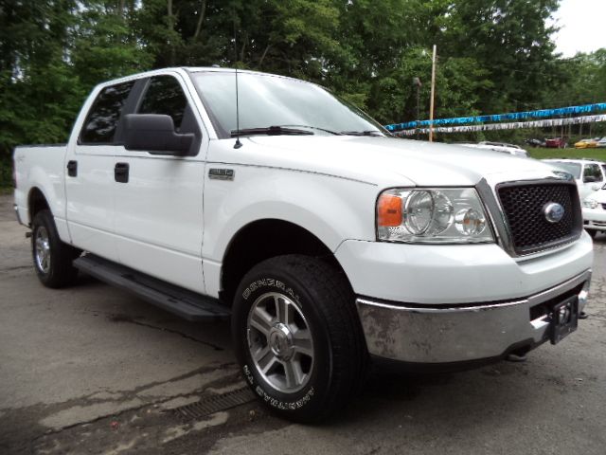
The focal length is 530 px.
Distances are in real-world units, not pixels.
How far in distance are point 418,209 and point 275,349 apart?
3.50 feet

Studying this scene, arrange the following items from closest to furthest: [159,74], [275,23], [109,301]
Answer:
[159,74] → [109,301] → [275,23]

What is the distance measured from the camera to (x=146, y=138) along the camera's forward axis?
2.98 m

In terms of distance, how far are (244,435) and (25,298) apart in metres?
3.41

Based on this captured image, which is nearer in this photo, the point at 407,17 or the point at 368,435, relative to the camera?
the point at 368,435

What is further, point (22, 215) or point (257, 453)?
point (22, 215)

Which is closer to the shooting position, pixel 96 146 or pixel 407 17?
pixel 96 146

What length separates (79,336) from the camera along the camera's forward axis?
13.0 feet

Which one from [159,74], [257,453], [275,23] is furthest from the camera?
[275,23]

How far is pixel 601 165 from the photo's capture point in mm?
13586

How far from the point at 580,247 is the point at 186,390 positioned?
94.1 inches

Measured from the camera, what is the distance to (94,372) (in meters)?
3.32

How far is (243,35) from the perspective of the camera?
87.9 ft

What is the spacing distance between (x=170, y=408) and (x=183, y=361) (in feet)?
2.19

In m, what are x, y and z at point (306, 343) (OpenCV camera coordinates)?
(0.02, 0.57, 2.56)

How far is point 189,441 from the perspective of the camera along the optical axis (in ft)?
8.27

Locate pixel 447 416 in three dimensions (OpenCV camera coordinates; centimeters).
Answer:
(76, 100, 278)

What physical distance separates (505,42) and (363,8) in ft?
49.2

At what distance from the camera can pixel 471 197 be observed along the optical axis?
90.4 inches

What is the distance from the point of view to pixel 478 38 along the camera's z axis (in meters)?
44.4

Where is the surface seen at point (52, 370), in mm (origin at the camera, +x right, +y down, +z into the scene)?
(-1599, 910, 3355)

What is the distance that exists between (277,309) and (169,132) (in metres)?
1.21

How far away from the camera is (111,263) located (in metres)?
4.28
